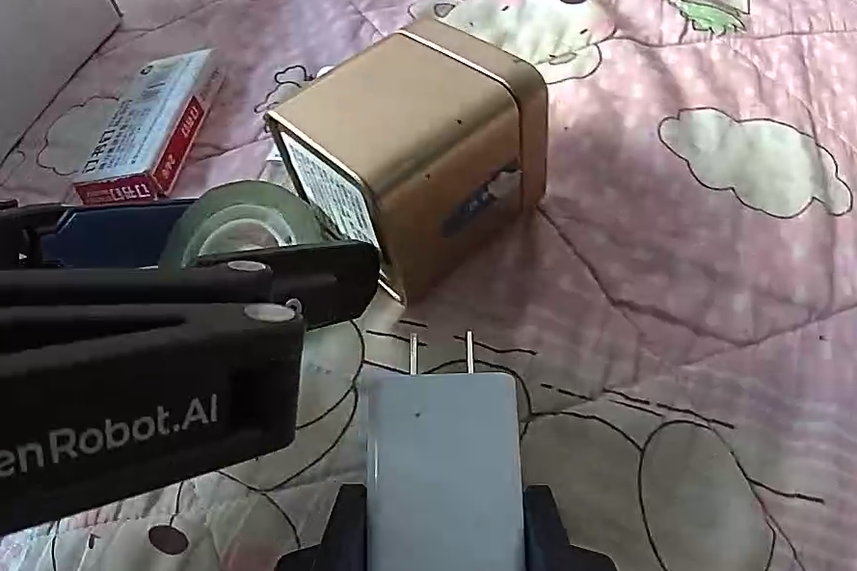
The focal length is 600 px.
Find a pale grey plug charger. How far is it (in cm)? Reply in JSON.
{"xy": [445, 485], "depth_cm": 11.2}
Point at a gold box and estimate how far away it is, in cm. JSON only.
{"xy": [419, 146], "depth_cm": 11.8}
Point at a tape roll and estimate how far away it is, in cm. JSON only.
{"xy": [248, 215], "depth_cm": 15.2}
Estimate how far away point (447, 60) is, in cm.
12.8
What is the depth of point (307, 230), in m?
0.15
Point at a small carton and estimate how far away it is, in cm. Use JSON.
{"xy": [146, 141], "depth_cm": 17.5}
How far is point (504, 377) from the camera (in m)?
0.12
